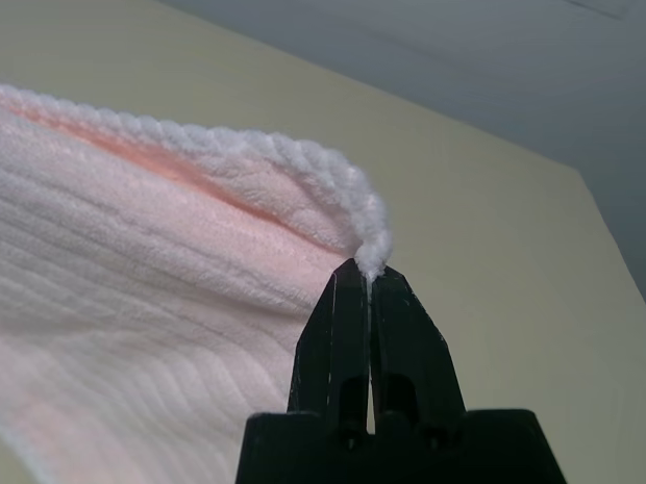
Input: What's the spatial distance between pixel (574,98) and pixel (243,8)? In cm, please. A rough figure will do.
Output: approx. 100 cm
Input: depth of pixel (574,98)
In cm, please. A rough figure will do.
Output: approx. 113 cm
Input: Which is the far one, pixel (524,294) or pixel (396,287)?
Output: pixel (524,294)
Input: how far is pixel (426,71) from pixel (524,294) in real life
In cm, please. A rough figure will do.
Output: approx. 90 cm
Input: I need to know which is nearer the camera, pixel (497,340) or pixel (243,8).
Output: pixel (497,340)
